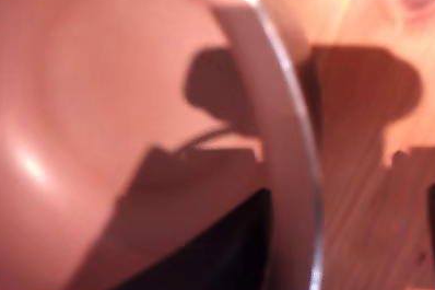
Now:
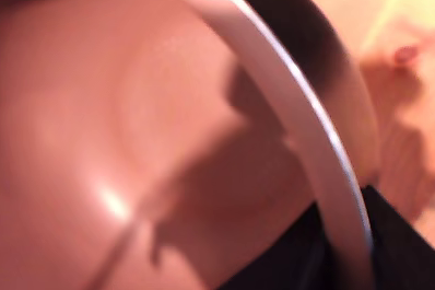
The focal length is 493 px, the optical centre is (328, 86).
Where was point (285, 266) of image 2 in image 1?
on the gripper
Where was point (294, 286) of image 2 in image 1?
on the gripper
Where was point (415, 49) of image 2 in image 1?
out of view
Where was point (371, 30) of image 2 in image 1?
out of view
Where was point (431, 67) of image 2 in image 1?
out of view
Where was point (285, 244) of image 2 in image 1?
on the gripper
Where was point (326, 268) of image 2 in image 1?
on the gripper
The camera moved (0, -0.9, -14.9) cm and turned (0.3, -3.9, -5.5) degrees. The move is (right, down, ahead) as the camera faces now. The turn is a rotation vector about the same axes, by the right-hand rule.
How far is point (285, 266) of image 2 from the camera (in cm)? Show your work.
Match in image 1: it moves with the camera, so can't triangulate
Depth ≈ 9.0 cm
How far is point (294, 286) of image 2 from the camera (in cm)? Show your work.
Match in image 1: it moves with the camera, so can't triangulate
Depth ≈ 8.3 cm
